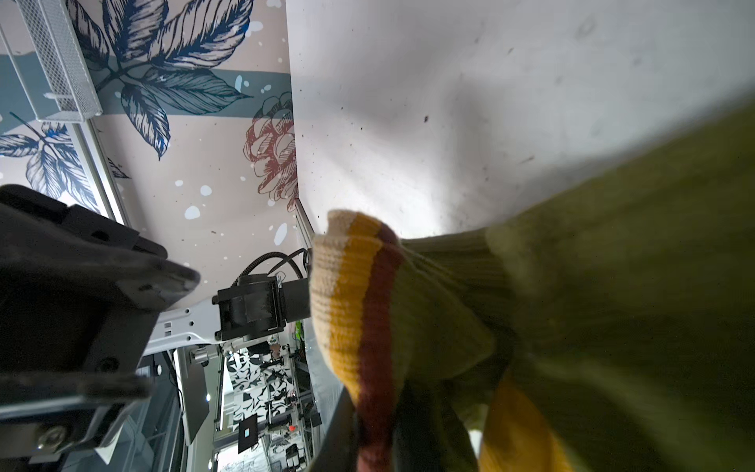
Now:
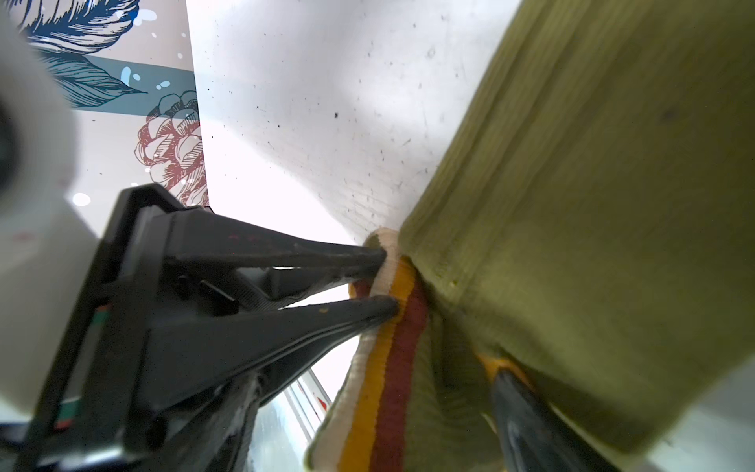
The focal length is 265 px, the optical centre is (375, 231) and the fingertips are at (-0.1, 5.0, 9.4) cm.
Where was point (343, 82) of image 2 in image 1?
[438, 82]
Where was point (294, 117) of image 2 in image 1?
[378, 119]
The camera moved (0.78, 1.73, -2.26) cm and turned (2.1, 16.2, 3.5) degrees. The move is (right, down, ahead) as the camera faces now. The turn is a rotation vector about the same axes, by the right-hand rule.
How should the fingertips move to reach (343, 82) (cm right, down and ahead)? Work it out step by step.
Match in image 1: (438, 82)
Lens distortion: small, but non-square pixels can throw off triangulation
Estimated depth ~ 14.9 cm
Right of the camera ~ -1.8 cm
Down from the camera ~ -7.9 cm
Offset = (right, down, depth) - fingertips = (-1.8, -7.9, 14.9) - (-0.1, 5.0, 9.4) = (-1.7, -12.9, 5.5) cm
Between the fingers? no
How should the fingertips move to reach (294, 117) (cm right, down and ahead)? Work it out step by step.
Match in image 1: (378, 119)
Lens distortion: small
With the camera's turn undone = (378, 119) rotated by (-2.1, -16.2, -3.5) degrees = (295, 128)
Disparity in y = 128 - 117 = 11 px
Pixels from centre = 128 - 231 = -103 px
Depth = (focal length * move down - pixels from centre * move ahead) / disparity = (265 * 1.73 - (-103) * (-2.26)) / 11 = (458.45 - 232.78) / 11 = 225.67 / 11 = 20.5 cm
Right of the camera ~ -6.3 cm
Down from the camera ~ -8.3 cm
Offset = (right, down, depth) - fingertips = (-6.3, -8.3, 20.5) - (-0.1, 5.0, 9.4) = (-6.2, -13.3, 11.1) cm
Between the fingers? no
